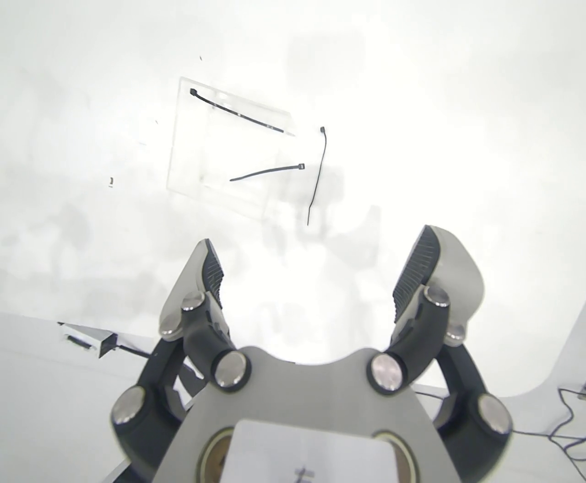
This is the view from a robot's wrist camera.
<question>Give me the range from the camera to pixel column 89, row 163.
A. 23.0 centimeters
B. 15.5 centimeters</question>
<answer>A</answer>
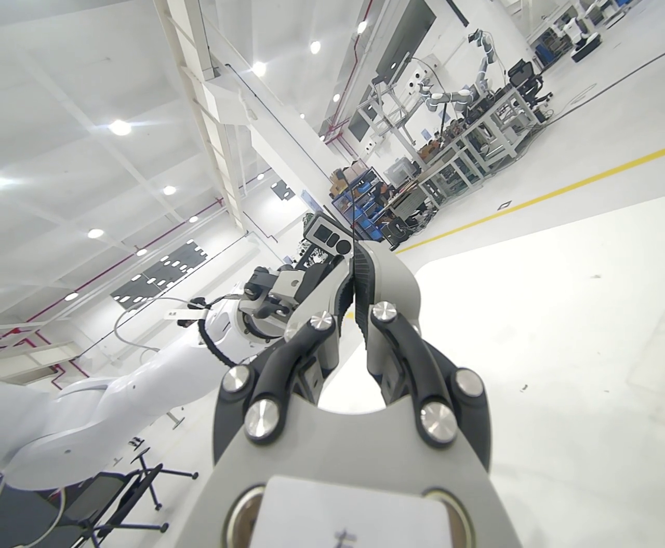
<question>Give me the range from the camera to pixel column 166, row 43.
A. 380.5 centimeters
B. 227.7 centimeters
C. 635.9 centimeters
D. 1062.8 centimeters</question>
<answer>A</answer>
